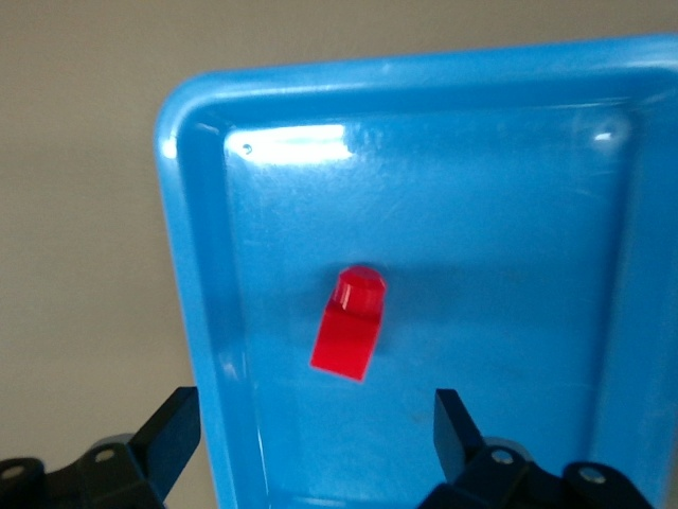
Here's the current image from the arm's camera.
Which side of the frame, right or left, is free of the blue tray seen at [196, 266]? right
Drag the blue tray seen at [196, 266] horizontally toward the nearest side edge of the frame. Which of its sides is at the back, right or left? right
